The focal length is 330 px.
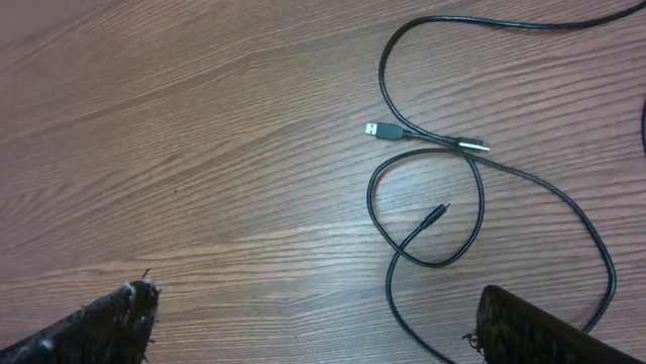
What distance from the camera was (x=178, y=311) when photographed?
1.276ft

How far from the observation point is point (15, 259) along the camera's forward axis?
18.34 inches

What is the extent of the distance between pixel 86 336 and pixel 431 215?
305mm

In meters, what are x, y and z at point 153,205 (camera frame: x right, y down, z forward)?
(-0.212, 0.032, 0.416)

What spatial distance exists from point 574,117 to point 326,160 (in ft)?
0.798

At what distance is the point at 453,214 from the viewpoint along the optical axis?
0.323 metres

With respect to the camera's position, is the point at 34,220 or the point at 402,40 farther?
the point at 34,220

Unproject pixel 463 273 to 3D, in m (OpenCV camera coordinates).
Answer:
(0.139, 0.090, 0.315)

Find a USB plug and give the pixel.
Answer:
(379, 128)

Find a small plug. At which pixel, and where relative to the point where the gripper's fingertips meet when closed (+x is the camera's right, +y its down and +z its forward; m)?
(442, 210), offset (0.122, -0.005, 0.230)

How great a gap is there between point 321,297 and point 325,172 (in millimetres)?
134

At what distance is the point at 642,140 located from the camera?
0.290m

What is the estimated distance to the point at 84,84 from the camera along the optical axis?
47.3 centimetres

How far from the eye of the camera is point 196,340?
0.378m

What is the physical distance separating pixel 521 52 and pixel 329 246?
10.91 inches

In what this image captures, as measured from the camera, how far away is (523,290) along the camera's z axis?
0.985 feet

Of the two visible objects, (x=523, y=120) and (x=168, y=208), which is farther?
(x=168, y=208)

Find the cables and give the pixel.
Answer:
(478, 202)

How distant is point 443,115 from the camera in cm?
33.7
